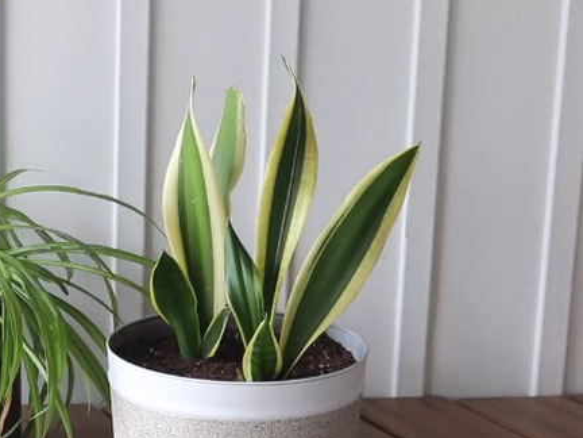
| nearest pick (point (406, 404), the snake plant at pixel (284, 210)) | The snake plant at pixel (284, 210). |
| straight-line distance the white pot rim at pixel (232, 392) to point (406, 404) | 0.53 metres. |
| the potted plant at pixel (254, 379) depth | 1.70 metres. |
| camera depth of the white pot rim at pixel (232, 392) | 1.67 metres. |
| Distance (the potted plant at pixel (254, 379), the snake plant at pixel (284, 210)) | 0.13 metres. |
